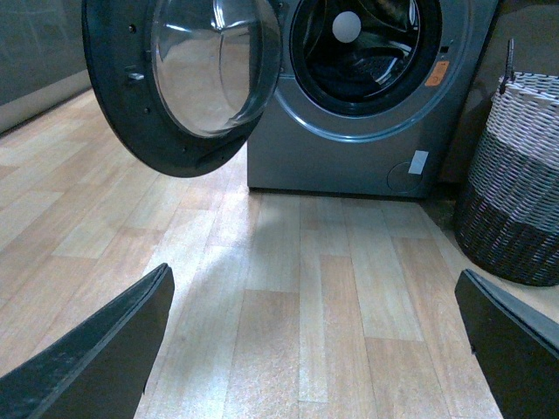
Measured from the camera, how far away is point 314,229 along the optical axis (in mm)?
1008

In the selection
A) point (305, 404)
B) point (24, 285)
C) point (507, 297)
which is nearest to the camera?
point (507, 297)

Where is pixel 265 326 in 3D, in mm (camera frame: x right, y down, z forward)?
(-27, 231, 723)

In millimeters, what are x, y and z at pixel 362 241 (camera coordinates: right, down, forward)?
(235, 75, 977)

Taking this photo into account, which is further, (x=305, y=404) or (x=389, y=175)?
(x=389, y=175)

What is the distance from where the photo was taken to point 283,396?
59.7cm

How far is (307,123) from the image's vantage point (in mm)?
961

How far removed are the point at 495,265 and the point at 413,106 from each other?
46.5 centimetres

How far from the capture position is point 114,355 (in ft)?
0.24

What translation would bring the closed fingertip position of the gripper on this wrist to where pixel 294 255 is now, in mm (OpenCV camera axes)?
(31, 88, 812)

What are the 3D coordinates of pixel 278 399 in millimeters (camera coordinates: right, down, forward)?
(-2, 316, 593)

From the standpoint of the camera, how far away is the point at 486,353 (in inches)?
3.48

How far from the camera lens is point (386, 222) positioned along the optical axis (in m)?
1.06

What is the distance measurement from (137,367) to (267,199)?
1.04 m

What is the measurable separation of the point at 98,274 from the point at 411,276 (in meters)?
0.76

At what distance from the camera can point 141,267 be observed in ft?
2.76

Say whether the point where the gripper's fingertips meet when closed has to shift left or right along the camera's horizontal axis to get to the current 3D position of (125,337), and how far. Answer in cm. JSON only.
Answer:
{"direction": "left", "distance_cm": 4.4}

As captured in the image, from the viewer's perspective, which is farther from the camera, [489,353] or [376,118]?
[376,118]

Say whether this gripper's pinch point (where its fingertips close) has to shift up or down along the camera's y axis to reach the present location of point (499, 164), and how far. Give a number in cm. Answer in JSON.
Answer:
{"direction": "up", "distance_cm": 13.7}

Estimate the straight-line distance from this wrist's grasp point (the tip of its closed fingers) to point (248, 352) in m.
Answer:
0.62

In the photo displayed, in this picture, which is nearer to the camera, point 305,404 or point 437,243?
point 305,404

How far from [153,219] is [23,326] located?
1.339 feet

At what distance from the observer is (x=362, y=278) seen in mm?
861

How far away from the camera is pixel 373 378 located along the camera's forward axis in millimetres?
635

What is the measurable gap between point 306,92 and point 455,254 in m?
0.60

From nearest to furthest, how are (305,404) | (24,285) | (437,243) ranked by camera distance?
(305,404)
(24,285)
(437,243)

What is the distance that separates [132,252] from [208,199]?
0.30 meters
